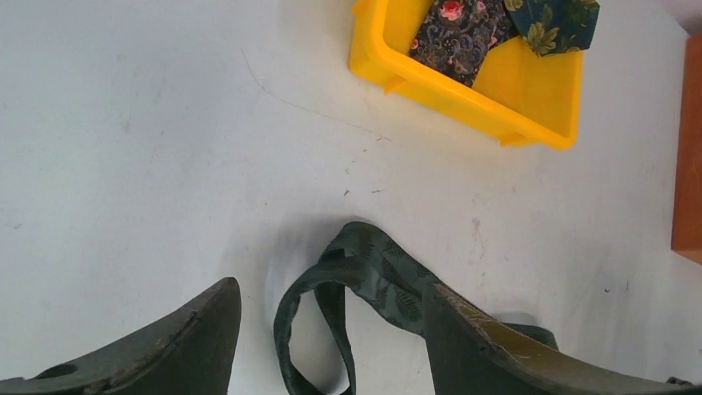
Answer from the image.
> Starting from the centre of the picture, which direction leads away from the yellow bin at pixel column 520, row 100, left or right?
left
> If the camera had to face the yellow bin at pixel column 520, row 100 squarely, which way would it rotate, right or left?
right
